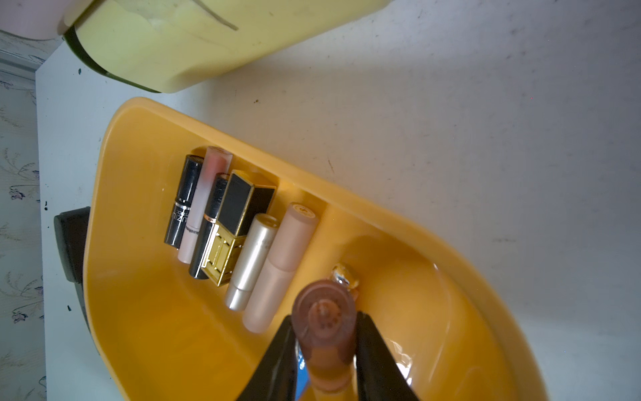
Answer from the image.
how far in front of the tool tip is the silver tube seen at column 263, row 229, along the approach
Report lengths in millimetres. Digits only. 57
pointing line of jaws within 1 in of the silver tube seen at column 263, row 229 no
